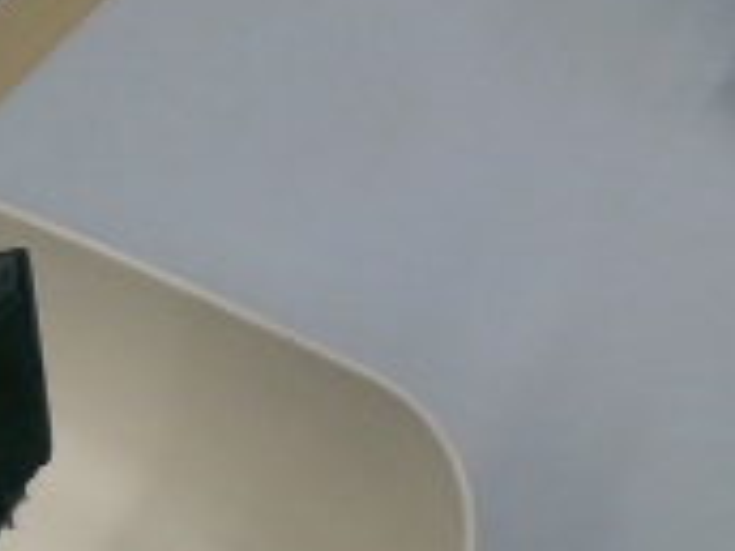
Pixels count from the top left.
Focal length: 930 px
How far from pixel (660,288) is the bin near (215,416)? [centimeters] Roughly is fine. Answer in a sentence. Answer: It comes to 19 cm.
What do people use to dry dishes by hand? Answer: A tea towel
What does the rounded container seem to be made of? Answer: Plastic, it seems
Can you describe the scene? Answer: A pale, smooth container with a rounded corner sits at the lower left on a plain grey-blue surface. A dark gripper finger reaches in at the left edge, and a tan strip crosses the top left corner. The view is slightly blurry.
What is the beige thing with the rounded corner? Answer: A bin or tray
